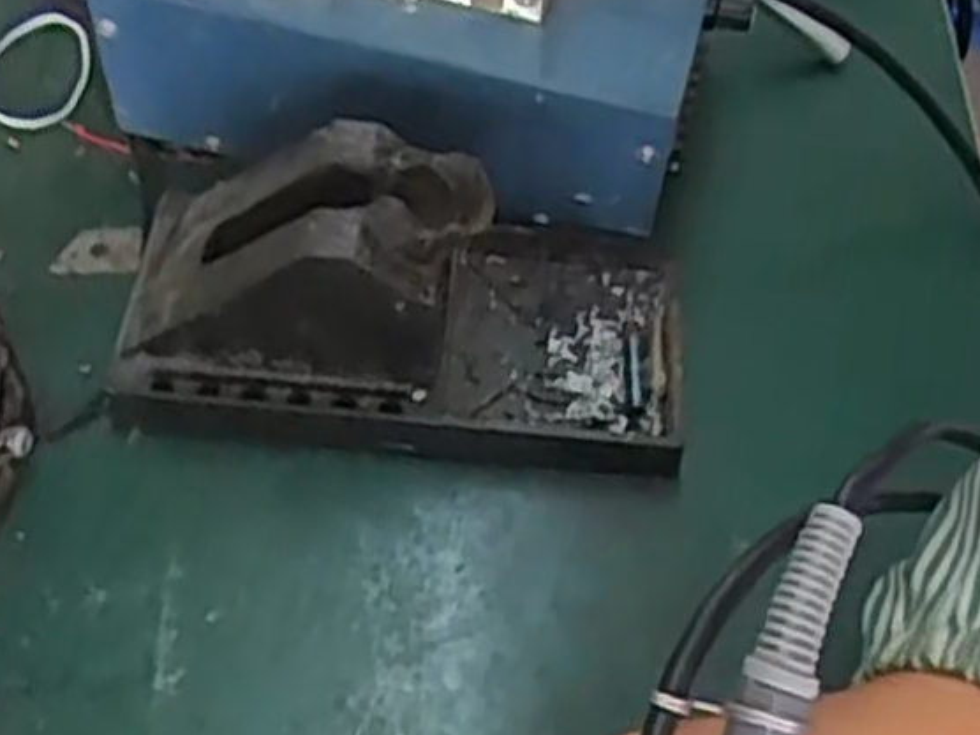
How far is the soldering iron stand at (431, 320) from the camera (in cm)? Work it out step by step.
Edges: (139, 263), (677, 321)
Actual size: about 15.2 cm
Apparent size = sqrt((677 - 139)^2 + (321 - 263)^2) = 541 px
Focal length: about 1330 px
Depth = focal length * actual size / apparent size = 1330 * 15.2 / 541 = 37.4 cm
